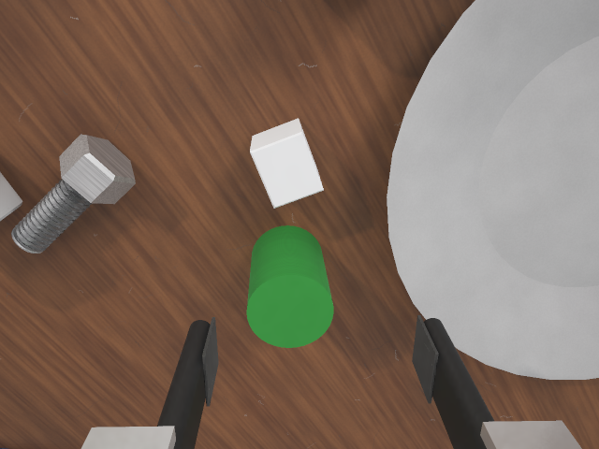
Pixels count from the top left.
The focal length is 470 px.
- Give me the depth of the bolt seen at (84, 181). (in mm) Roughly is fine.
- 185 millimeters
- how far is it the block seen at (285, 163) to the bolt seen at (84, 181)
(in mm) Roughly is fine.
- 80 millimeters
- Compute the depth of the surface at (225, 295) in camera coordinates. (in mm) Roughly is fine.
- 238 millimeters
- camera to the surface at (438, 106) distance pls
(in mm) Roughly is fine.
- 188 millimeters
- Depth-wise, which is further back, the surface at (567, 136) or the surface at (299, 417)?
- the surface at (299, 417)
